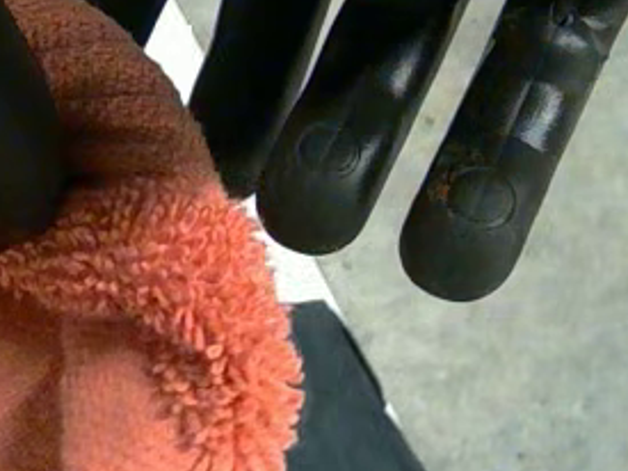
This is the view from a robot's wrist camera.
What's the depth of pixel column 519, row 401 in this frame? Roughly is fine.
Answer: 25 in
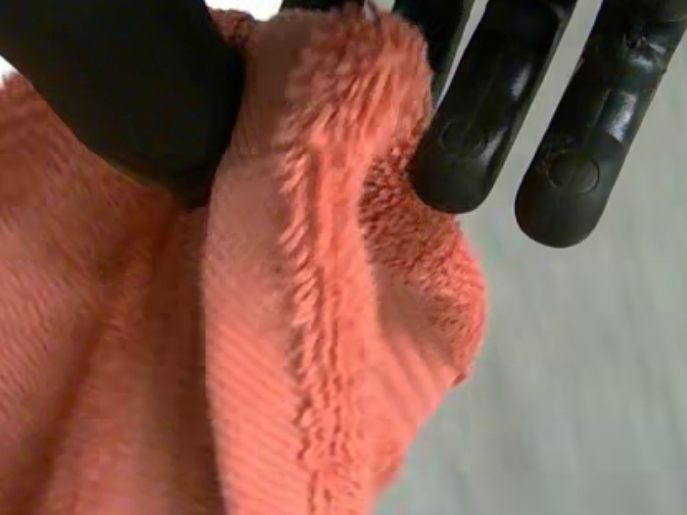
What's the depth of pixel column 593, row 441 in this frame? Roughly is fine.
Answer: 23 in
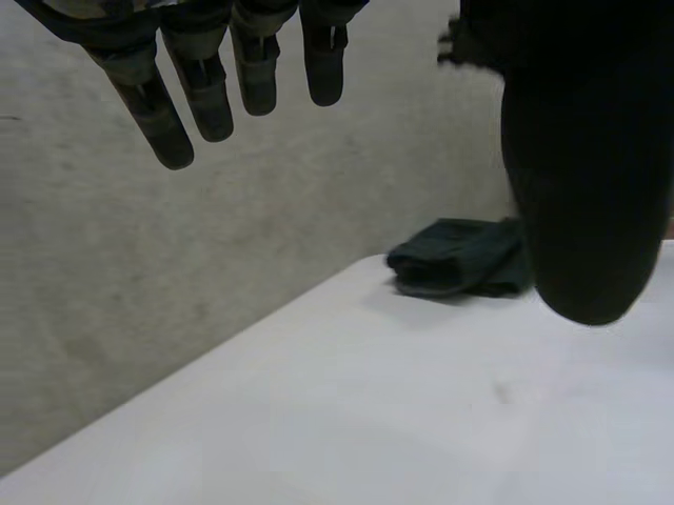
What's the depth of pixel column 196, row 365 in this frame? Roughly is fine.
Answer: 27 in
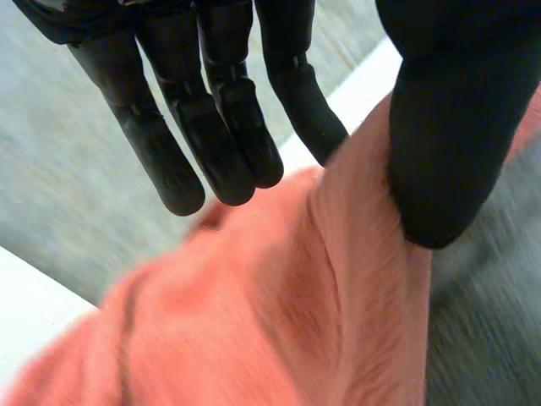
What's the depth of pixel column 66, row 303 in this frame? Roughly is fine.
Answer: 18 in
